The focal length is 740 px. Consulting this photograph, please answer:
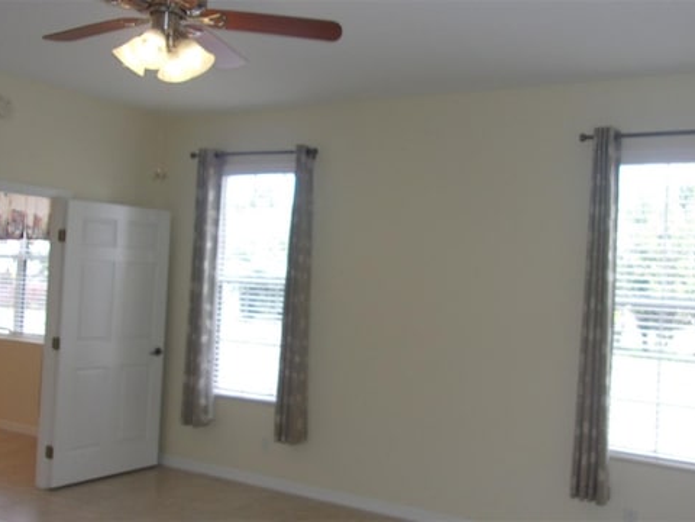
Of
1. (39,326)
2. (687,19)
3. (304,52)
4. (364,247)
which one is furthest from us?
(39,326)

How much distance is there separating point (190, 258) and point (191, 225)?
0.26m

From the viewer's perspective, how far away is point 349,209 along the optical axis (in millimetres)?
5125

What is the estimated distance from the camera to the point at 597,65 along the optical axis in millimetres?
3978

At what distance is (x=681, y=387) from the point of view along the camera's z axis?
13.1 ft

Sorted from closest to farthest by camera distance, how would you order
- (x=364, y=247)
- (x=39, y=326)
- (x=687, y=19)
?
(x=687, y=19)
(x=364, y=247)
(x=39, y=326)

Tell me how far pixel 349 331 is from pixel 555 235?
61.2 inches

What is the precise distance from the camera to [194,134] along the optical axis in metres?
5.91

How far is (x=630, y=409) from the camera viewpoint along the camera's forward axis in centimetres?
413

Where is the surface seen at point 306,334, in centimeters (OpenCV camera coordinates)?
(-28, 51, 514)

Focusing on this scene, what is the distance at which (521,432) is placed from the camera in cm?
443

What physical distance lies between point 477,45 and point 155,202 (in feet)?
10.6

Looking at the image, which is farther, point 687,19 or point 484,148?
point 484,148

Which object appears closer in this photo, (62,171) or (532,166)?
(532,166)

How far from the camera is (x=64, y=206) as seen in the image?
17.1ft

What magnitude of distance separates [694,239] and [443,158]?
159 cm

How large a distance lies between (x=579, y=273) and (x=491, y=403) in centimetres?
97

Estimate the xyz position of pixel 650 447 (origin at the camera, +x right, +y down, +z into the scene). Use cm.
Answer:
(170, 104, 407)

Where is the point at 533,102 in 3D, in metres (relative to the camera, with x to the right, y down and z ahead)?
(1.14, -0.97, 4.47)

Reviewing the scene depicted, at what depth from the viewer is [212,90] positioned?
16.5ft

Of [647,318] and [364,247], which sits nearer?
[647,318]

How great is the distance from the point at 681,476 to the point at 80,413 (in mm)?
3933

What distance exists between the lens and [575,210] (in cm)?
431
